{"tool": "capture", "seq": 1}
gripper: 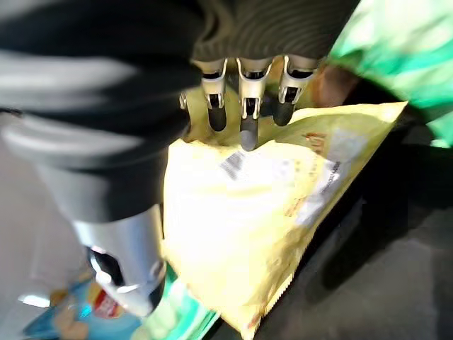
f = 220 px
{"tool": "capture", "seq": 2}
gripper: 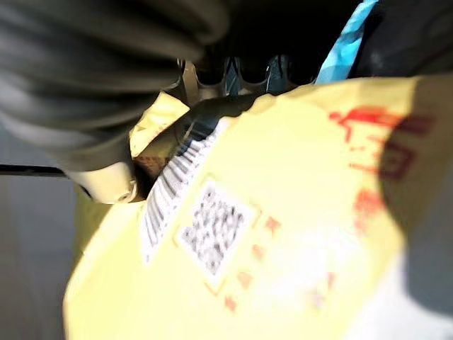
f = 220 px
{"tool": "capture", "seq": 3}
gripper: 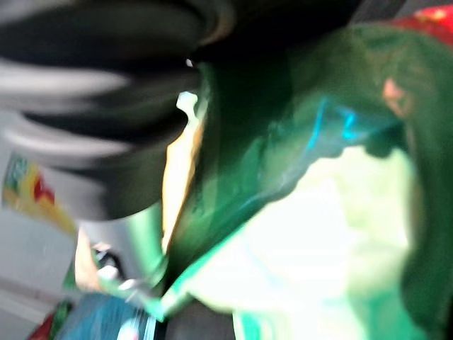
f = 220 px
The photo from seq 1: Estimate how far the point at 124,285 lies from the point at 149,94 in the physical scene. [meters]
Roughly 0.060 m in a straight line.

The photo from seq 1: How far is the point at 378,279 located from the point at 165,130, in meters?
That's roughly 0.189 m.

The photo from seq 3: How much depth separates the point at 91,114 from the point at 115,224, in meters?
The point at 115,224 is farther by 0.026 m.

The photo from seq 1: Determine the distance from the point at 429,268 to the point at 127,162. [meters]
Roughly 0.189 m.

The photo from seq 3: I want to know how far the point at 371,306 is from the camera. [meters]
The camera is 0.085 m from the point at 371,306.

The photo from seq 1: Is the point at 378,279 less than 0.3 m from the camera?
yes

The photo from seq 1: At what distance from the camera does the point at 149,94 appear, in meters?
It's roughly 0.048 m from the lens.

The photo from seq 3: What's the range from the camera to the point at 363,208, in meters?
0.101 m or so.

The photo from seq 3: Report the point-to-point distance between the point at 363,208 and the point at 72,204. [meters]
Roughly 0.112 m in a straight line.

